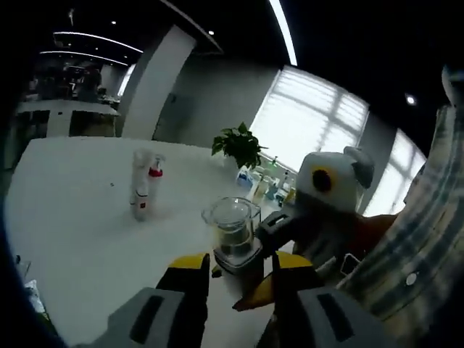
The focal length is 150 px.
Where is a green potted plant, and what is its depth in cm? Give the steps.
Position in the image: (237, 143)
Opposite edges: (221, 135), (258, 154)
Size in pixels = sqrt((258 - 221)^2 + (154 - 135)^2) = 42 px
True size ≈ 31.0 cm
Distance = focal length * true size / size in pixels = 150 * 31.0 / 42 = 110.7 cm
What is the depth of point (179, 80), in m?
2.850
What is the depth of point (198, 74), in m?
2.683
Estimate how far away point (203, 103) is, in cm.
272.0
